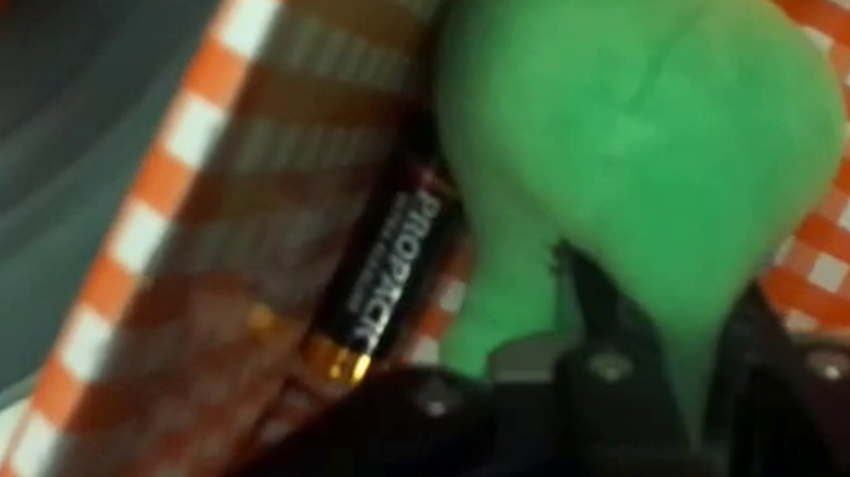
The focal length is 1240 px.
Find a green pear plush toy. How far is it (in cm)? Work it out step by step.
Position in the image: (637, 102)
Edges: (439, 127), (799, 221)
Apparent size = √((799 − 439)² + (221 − 127)²) = 372 px
Physical size ≈ 4.8 cm
Distance = focal length × physical size ÷ apparent size = 1240 × 4.8 ÷ 372 = 16.0 cm
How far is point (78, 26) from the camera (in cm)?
19.8
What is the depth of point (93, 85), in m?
0.20
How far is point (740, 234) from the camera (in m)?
0.15
